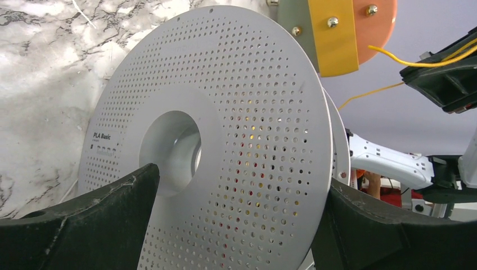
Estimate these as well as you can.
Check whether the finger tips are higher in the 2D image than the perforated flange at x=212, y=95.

No.

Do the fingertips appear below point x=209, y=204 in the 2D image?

No.

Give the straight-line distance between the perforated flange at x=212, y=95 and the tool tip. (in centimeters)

About 4.5 cm.

